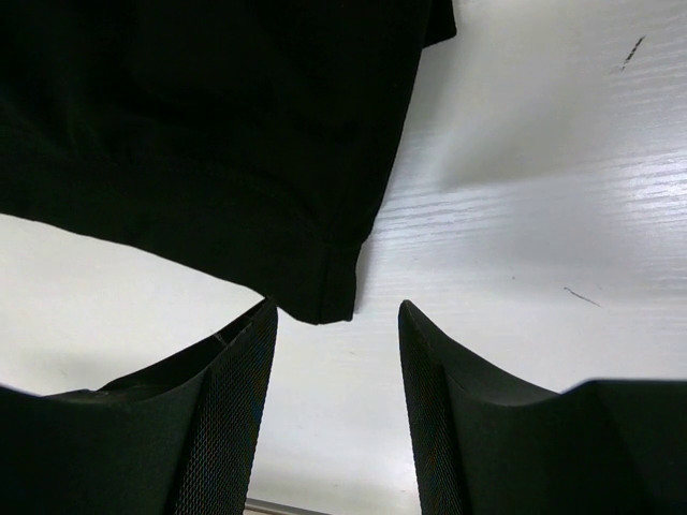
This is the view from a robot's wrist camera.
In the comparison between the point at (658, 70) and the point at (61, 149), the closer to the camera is the point at (658, 70).
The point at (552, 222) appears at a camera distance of 0.167 m.
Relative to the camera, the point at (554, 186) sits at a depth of 0.159 m.
